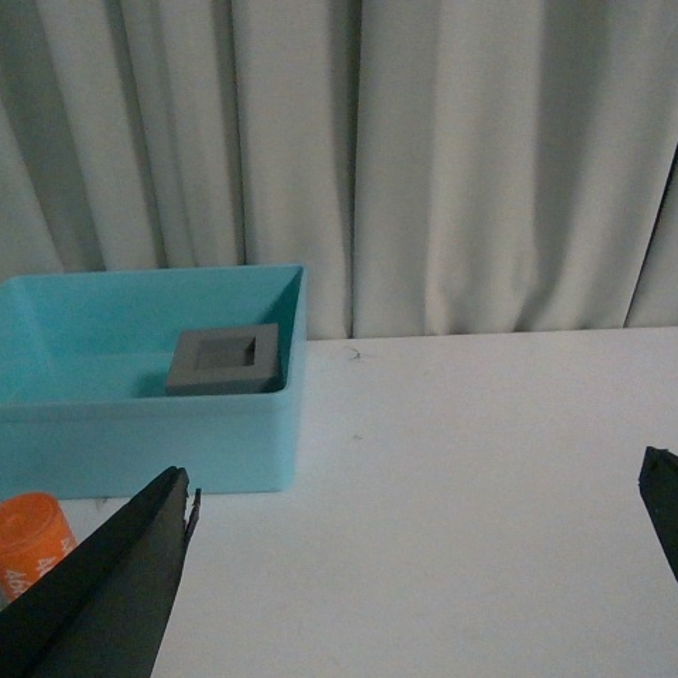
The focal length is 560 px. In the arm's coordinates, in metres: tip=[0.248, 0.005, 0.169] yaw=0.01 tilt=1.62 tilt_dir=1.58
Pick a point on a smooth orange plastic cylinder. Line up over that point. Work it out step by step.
Smooth orange plastic cylinder: pixel (24, 536)
Spot straight below the gripper: below the picture
Gap right in the picture ≈ -0.198 m
Gap up in the picture ≈ 0.153 m
Picture right, in the arm's axes = (cos(yaw), sin(yaw)) = (cos(0.01), sin(0.01)) = (1.000, 0.010)
Picture up, in the arm's axes = (-sin(yaw), cos(yaw)) = (-0.010, 1.000)
Move = gap right × picture right + gap up × picture up = -0.198 × (1.000, 0.010) + 0.153 × (-0.010, 1.000) = (-0.200, 0.151) m
New position = tip + move = (0.248, 0.005) + (-0.200, 0.151) = (0.048, 0.156) m
Length of the move = √((-0.200)² + 0.151²) = 0.251 m
Lined up already (within 0.02 m)? 0.251 ≥ 0.02, so no
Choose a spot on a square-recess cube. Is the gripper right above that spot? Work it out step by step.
Square-recess cube: pixel (219, 360)
Spot straight below the gripper: below the picture
Gap right in the picture ≈ -0.123 m
Gap up in the picture ≈ 0.340 m
Picture right, in the arm's axes = (cos(yaw), sin(yaw)) = (cos(0.01), sin(0.01)) = (1.000, 0.010)
Picture up, in the arm's axes = (-sin(yaw), cos(yaw)) = (-0.010, 1.000)
Move = gap right × picture right + gap up × picture up = -0.123 × (1.000, 0.010) + 0.340 × (-0.010, 1.000) = (-0.126, 0.339) m
New position = tip + move = (0.248, 0.005) + (-0.126, 0.339) = (0.122, 0.344) m
Length of the move = √((-0.126)² + 0.339²) = 0.362 m
Lined up (within 0.02 m)? 0.362 ≥ 0.02, so no
